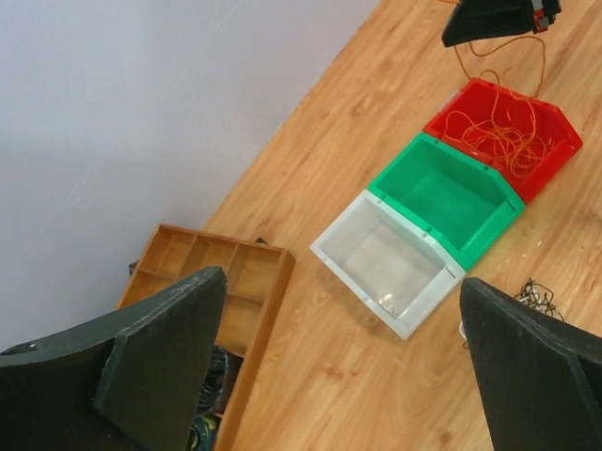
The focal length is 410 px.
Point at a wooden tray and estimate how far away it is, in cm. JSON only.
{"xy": [182, 251], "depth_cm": 73.4}
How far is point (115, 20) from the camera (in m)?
0.575
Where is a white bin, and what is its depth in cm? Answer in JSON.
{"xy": [387, 258], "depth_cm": 62.0}
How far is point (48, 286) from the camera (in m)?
0.648
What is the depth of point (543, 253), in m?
0.531
